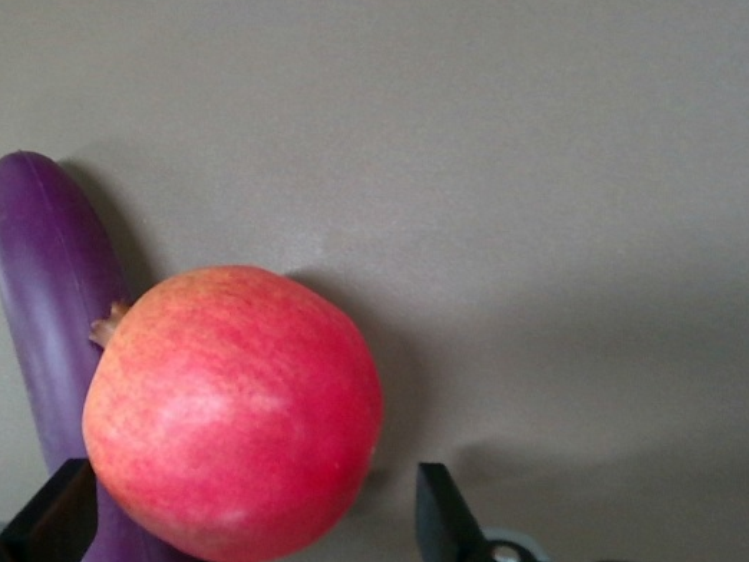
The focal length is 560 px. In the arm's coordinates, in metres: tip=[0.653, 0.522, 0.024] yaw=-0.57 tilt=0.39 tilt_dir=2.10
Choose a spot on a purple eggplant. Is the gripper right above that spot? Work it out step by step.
Purple eggplant: pixel (58, 270)
Spot straight below the gripper: (262, 475)
Offset right in the image ≈ -0.067 m
Offset up in the image ≈ 0.063 m
Image right, in the arm's axes = (cos(yaw), sin(yaw)) = (cos(-0.57), sin(-0.57)) = (0.842, -0.540)
Image up, in the arm's axes = (-sin(yaw), cos(yaw)) = (0.540, 0.842)
Move = offset right · image right + offset up · image up = -0.067 · (0.842, -0.540) + 0.063 · (0.540, 0.842) = (-0.022, 0.089) m
Target = tip + move = (0.653, 0.522) + (-0.022, 0.089) = (0.631, 0.611) m
Distance to move = √((-0.022)² + 0.089²) = 0.092 m
Lined up (within 0.02 m)? 0.092 ≥ 0.02, so no
